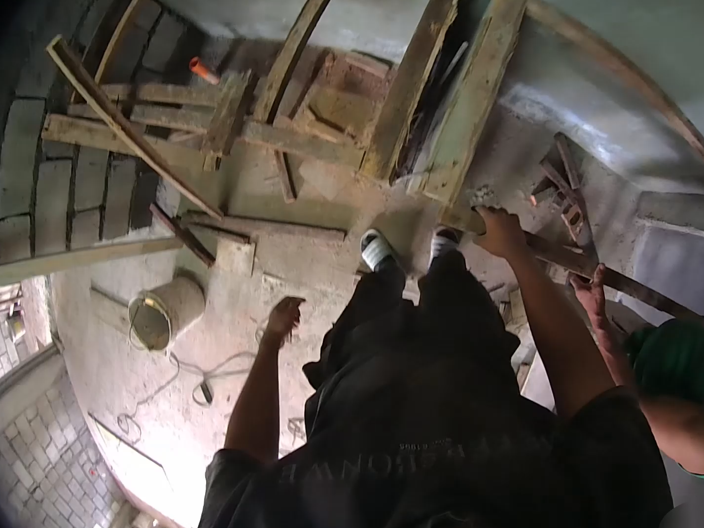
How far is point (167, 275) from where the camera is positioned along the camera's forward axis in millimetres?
1492

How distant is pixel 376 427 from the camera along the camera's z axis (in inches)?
10.94

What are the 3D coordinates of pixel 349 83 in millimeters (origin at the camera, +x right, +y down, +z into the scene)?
(-39, -784, 1153)

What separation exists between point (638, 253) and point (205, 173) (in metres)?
2.24

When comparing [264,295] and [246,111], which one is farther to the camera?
[264,295]

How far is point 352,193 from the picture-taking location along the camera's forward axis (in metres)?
1.29

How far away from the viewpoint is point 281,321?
59.6 centimetres

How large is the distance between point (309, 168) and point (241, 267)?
568mm

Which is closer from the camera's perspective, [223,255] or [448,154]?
[448,154]

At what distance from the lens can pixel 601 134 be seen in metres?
0.84

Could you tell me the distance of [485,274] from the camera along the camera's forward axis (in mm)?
1295

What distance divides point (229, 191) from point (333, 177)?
1.635 ft

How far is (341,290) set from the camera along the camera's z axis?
4.579 ft

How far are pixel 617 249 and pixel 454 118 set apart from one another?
1.34 meters

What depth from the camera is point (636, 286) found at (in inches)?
20.51

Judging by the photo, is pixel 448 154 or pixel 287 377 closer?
pixel 448 154

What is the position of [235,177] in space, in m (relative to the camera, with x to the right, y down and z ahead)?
(-0.552, -0.399, 1.297)

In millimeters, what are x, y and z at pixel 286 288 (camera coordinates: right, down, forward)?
(-313, 114, 1426)

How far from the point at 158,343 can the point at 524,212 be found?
181.8 centimetres

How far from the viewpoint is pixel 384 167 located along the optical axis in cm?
55.1

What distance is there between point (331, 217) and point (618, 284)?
110.9cm
